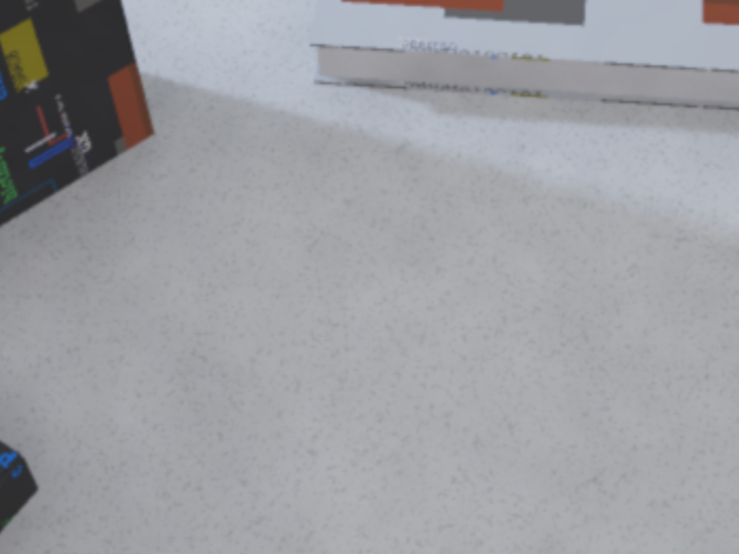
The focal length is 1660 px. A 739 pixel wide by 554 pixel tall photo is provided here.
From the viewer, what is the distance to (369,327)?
1.353ft

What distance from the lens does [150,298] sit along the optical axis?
1.380ft

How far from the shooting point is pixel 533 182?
0.435 meters

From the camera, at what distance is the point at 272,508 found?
38.7 cm

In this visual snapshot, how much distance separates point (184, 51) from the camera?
0.466 meters
